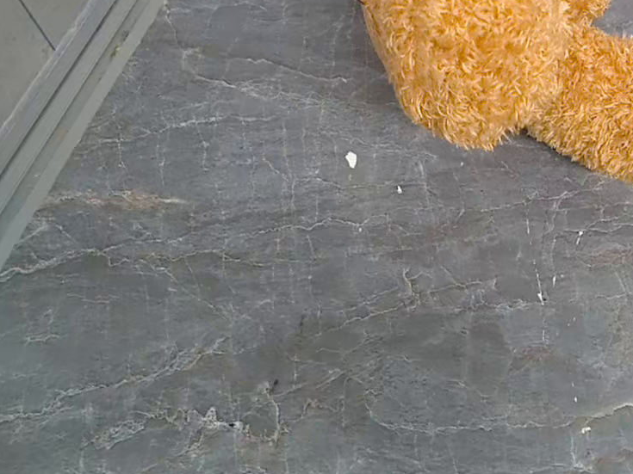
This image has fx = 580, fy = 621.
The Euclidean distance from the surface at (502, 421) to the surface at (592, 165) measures 13.8 cm.
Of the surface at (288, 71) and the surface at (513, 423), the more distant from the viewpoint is the surface at (288, 71).
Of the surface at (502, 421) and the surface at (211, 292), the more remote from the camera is the surface at (211, 292).
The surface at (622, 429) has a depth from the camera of 25.4 cm.
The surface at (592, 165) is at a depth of 29.1 cm.
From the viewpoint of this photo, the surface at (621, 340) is 27.3 cm away.
